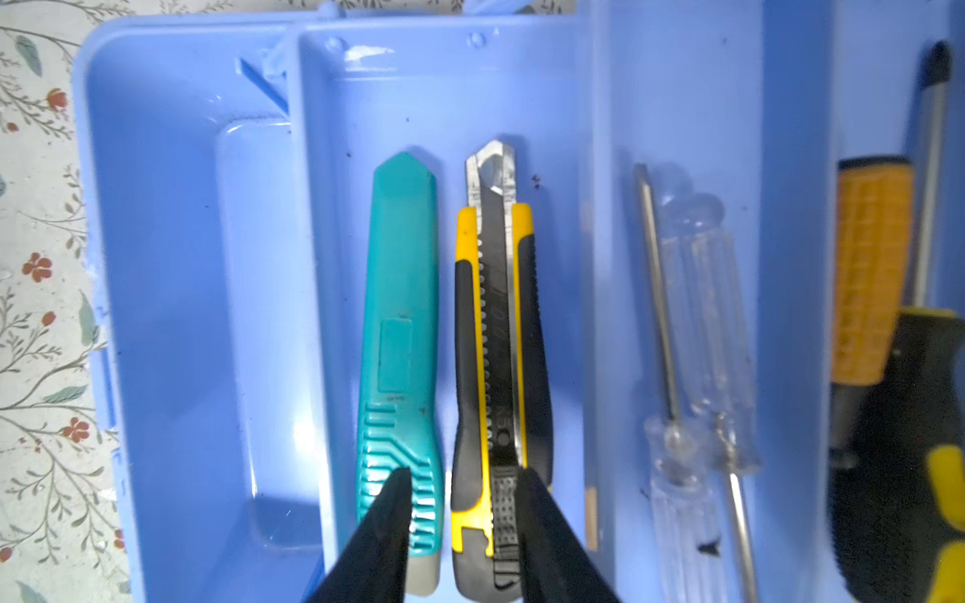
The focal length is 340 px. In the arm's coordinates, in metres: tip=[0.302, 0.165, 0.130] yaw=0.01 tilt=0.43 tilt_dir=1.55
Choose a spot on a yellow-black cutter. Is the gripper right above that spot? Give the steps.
Yellow-black cutter: at (495, 339)
Going straight down, the gripper lands at: (460, 436)
Error right in the image ≈ 0.012 m
Error up in the image ≈ 0.034 m
Image right, in the arm's axes = (cos(yaw), sin(yaw)) = (cos(0.01), sin(0.01)) = (1.000, 0.010)
Image up, in the arm's axes = (-sin(yaw), cos(yaw)) = (-0.010, 1.000)
Move = error right × image right + error up × image up = 0.012 × (1.000, 0.010) + 0.034 × (-0.010, 1.000) = (0.012, 0.034) m
New position = tip + move = (0.302, 0.165) + (0.012, 0.034) = (0.314, 0.199) m
Distance to move = √(0.012² + 0.034²) = 0.036 m
Lined up (within 0.02 m)? 0.036 ≥ 0.02, so no
